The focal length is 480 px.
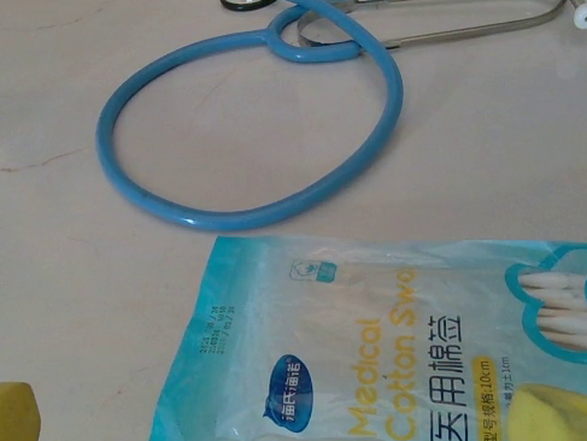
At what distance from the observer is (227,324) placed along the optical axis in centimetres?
17.4

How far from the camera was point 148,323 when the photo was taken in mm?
186

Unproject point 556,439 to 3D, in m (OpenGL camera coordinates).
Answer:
(0.044, -0.037, -0.081)

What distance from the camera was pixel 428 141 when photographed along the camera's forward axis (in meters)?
0.23

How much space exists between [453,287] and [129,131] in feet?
0.64

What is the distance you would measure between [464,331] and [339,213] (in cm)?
7.7

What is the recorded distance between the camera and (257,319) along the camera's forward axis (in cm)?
17.1

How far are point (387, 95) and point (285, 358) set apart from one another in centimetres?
15.2

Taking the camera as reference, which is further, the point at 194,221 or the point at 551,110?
the point at 551,110

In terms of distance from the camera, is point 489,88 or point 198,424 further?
point 489,88

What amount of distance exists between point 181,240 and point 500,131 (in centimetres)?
15.8

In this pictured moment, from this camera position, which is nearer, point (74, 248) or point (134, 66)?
point (74, 248)

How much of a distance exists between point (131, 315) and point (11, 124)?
180mm

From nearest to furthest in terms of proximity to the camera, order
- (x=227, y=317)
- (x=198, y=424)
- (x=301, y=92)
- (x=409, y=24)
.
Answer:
(x=198, y=424), (x=227, y=317), (x=301, y=92), (x=409, y=24)

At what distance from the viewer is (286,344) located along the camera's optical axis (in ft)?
0.53

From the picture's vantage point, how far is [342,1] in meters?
0.32

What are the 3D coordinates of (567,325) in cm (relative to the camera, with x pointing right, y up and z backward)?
(8.4, -3.3, -14.8)

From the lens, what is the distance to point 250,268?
0.628 ft

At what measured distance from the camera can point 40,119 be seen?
0.947 feet

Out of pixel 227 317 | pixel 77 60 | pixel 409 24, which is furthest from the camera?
pixel 77 60

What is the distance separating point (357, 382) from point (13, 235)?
18.4 cm

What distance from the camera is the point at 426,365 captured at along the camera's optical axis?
0.15 metres

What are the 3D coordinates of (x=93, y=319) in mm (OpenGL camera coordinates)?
(-83, -41, -190)
